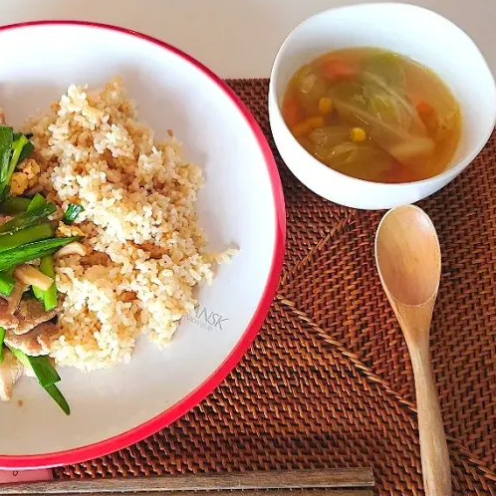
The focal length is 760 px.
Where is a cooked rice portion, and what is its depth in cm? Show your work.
Position in the image: (121, 226)
Edge pixels: (103, 89), (128, 358)
Size in pixels = sqrt((128 - 103)**2 + (358 - 89)**2) = 270 px
Actual size ~ 14.1 cm
Depth = focal length * actual size / size in pixels = 760 * 14.1 / 270 = 39.7 cm
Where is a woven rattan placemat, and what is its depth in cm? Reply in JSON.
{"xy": [283, 420], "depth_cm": 39.5}
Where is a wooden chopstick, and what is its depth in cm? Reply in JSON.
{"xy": [186, 492], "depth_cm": 37.6}
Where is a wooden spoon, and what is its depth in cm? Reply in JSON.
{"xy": [414, 316], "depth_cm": 40.0}
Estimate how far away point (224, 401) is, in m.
0.402
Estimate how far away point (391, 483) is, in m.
0.381
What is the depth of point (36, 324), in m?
0.386
